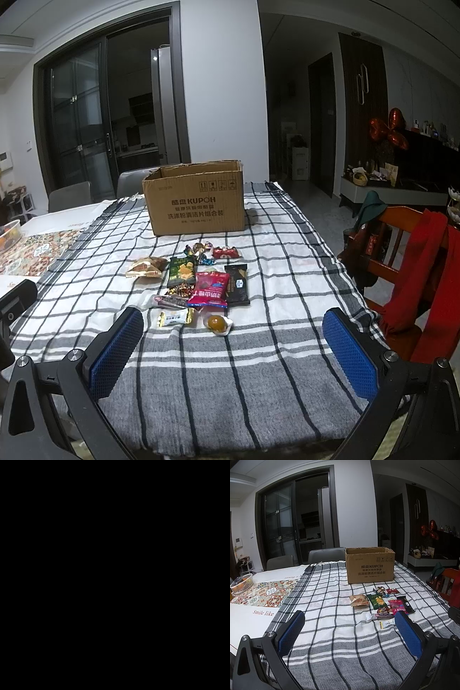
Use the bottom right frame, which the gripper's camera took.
Input: What's the range from the camera to the green chip bag at (x=376, y=601)? In inches, please.
Output: It's 14.9 in away.
Input: I want to know how far the plaid tablecloth at (x=333, y=615) is from the camera. In inches, please.
Output: Somewhere near 13.7 in.
Input: How far off is the green chip bag at (x=376, y=601) from the spot at pixel (x=307, y=549)? In inches, please.
Output: ~142.2 in
Input: Along the viewing direction, how far away is the spot at pixel (x=294, y=500)? In inches, please.
Output: 53.9 in or so.
Input: Distance, the spot at pixel (x=340, y=521) to the tan pastry pack at (x=359, y=600)? In inches, please.
Output: Roughly 56.1 in.
Input: Is the open brown cardboard box at (x=370, y=565) more remote from the camera than the tan pastry pack at (x=359, y=600)? Write 1 for yes and 0 for no.
Output: 1
